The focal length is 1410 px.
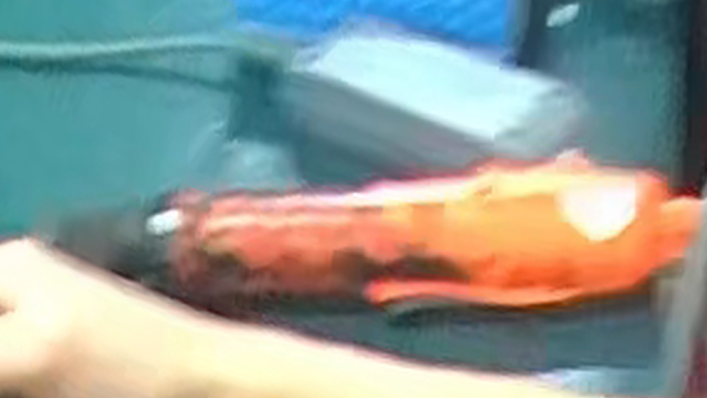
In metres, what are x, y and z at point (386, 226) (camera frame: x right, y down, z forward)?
(0.012, 0.010, 0.522)

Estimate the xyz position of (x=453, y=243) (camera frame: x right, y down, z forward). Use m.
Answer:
(0.036, 0.016, 0.521)

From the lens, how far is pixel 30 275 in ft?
1.425

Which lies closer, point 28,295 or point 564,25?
point 28,295

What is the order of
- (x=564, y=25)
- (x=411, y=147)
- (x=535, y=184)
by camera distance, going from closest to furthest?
(x=535, y=184) < (x=411, y=147) < (x=564, y=25)

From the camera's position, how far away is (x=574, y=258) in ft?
1.703

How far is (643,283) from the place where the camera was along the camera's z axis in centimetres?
52.7

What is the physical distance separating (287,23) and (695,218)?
21.2 centimetres

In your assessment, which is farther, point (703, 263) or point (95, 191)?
point (95, 191)

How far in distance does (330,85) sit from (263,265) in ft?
0.341

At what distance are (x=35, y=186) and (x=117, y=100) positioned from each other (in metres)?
0.061

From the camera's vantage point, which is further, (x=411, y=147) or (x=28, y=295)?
(x=411, y=147)

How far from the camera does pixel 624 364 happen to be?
522 millimetres

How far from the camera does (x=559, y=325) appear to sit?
0.524m

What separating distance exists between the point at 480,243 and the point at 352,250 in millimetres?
46

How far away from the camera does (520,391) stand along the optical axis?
1.375 ft

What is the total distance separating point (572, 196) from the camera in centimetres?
51.2

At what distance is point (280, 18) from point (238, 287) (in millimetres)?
163

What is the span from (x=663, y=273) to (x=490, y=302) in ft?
0.206

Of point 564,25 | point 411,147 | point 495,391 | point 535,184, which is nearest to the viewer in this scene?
point 495,391

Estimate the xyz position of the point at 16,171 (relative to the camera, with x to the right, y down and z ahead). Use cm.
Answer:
(-15.2, -1.2, 62.6)

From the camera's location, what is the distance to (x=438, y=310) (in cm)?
52.6

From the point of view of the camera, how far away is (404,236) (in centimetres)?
52.1
